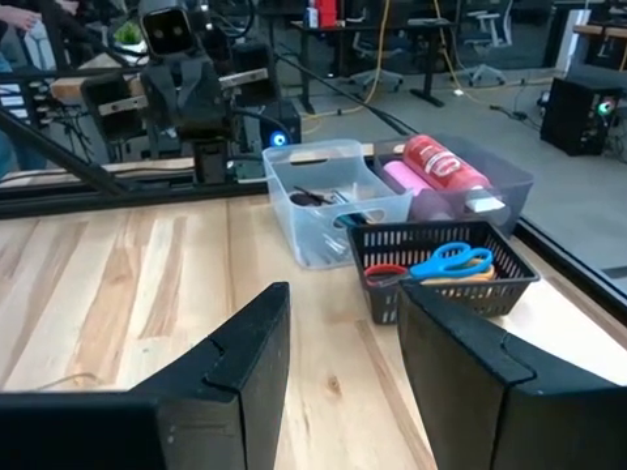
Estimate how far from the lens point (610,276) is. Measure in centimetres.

191.4

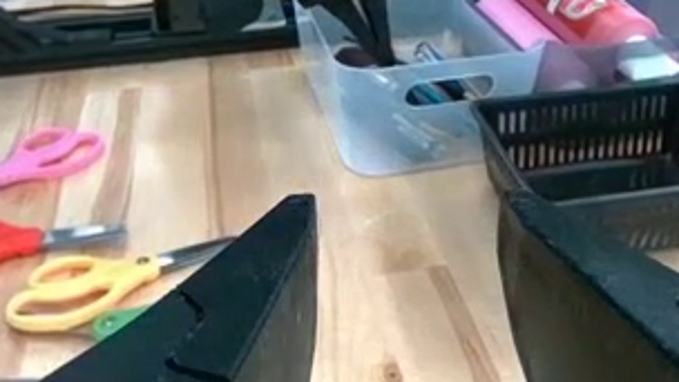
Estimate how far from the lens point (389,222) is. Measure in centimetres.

44.4

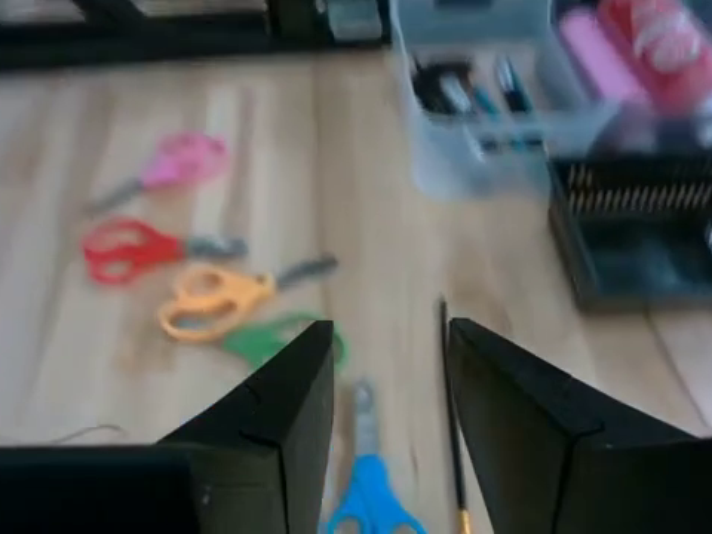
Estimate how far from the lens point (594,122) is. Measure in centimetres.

32.4

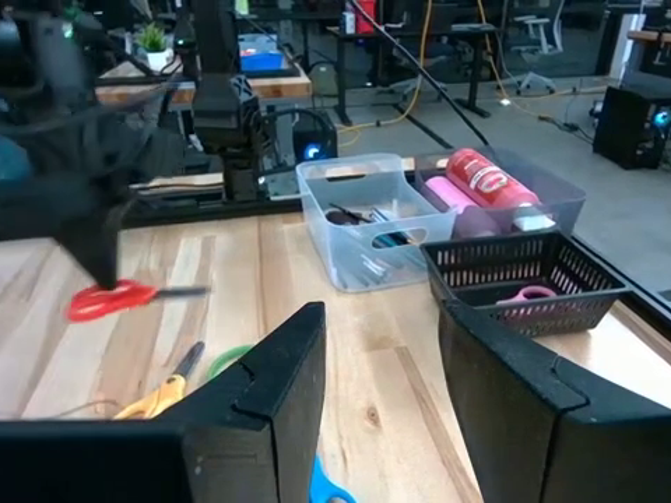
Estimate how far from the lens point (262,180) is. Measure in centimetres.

66.5

